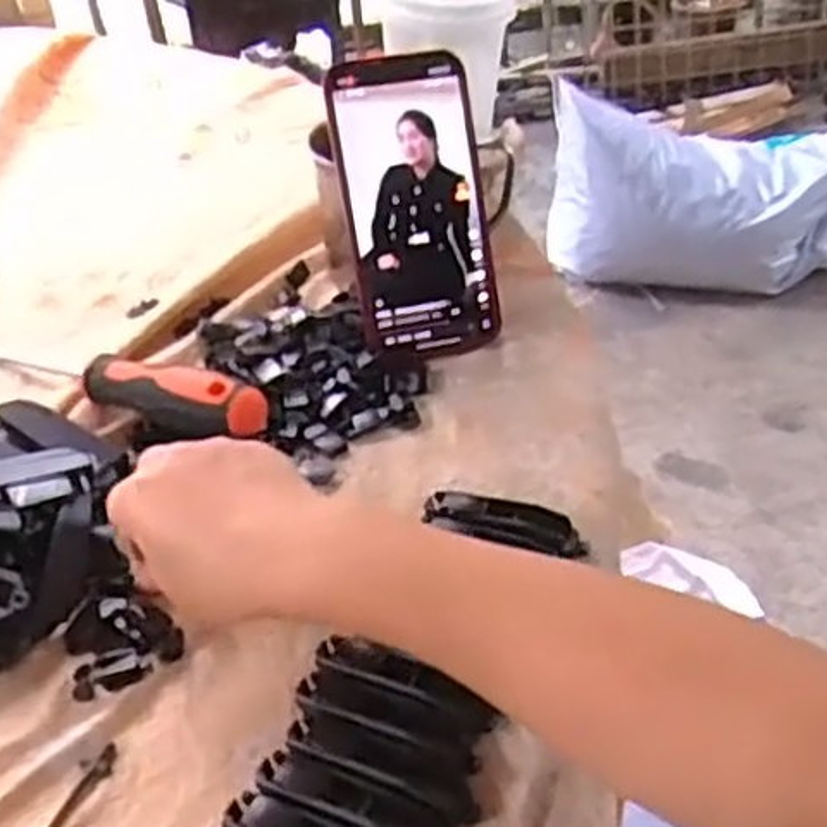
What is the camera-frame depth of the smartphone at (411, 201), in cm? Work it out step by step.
Edge pixels: (389, 55), (439, 354)
Actual size across the view: about 16.3 cm
Size in the image = sqrt((439 - 389)^2 + (354 - 55)^2) = 303 px
Focal length: about 1030 px
Distance from the camera = focal length * actual size / size in the image = 1030 * 16.3 / 303 = 55.4 cm
